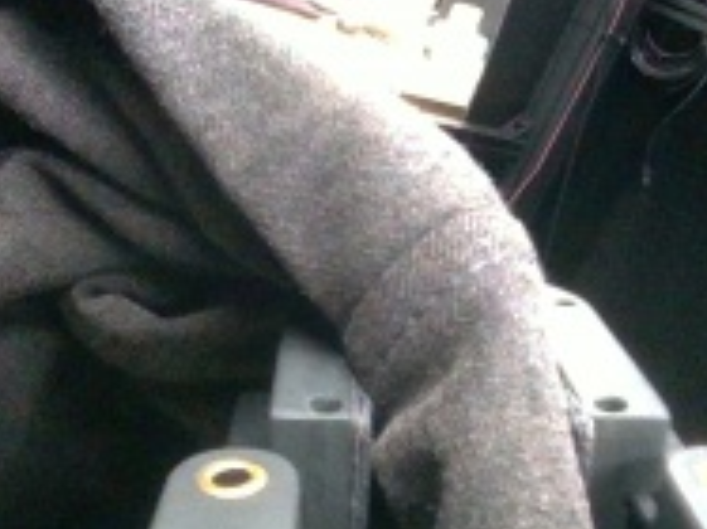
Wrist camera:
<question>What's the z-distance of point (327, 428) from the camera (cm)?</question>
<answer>8.0 cm</answer>
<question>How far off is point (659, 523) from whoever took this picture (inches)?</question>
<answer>2.8 in</answer>
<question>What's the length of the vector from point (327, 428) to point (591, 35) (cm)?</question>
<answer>153.2 cm</answer>
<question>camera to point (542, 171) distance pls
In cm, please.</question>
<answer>156.3 cm</answer>
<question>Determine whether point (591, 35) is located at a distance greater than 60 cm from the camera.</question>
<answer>yes</answer>
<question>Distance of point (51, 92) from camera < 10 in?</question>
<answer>yes</answer>
